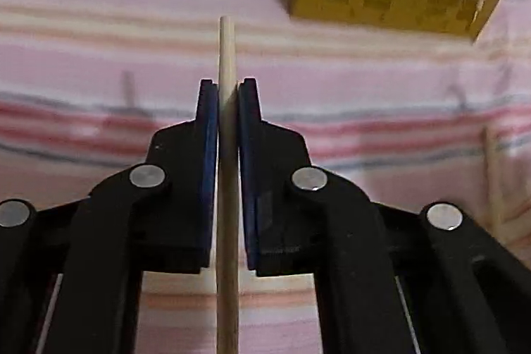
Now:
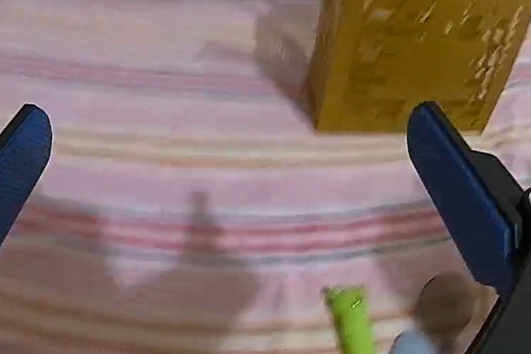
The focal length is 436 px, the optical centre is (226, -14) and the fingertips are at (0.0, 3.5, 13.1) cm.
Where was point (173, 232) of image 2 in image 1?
[107, 130]
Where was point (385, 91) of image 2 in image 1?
out of view
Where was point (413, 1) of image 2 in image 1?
out of view
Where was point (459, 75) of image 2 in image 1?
out of view
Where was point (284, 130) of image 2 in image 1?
[254, 11]
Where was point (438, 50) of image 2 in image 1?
out of view
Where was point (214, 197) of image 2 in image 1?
[162, 87]
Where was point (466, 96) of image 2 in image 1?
out of view
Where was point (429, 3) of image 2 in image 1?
out of view
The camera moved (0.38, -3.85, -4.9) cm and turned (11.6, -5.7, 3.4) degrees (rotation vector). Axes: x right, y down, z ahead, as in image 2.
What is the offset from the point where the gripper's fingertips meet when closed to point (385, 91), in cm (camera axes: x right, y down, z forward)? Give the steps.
Same point in image 1: out of view, so can't triangulate
Depth ≈ 29.3 cm
Right of the camera ≈ 11.4 cm
Down from the camera ≈ 7.6 cm
Offset = (right, down, depth) − fingertips = (11.4, 7.6, 29.3) − (0.0, 3.5, 13.1) = (11.4, 4.1, 16.2) cm
Between the fingers? no
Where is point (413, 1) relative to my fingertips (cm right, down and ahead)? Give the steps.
Same point in image 1: out of view, so can't triangulate
Depth ≈ 25.9 cm
Right of the camera ≈ 11.9 cm
Down from the camera ≈ 0.9 cm
Offset = (right, down, depth) − fingertips = (11.9, 0.9, 25.9) − (0.0, 3.5, 13.1) = (11.9, -2.6, 12.8) cm
Between the fingers? no
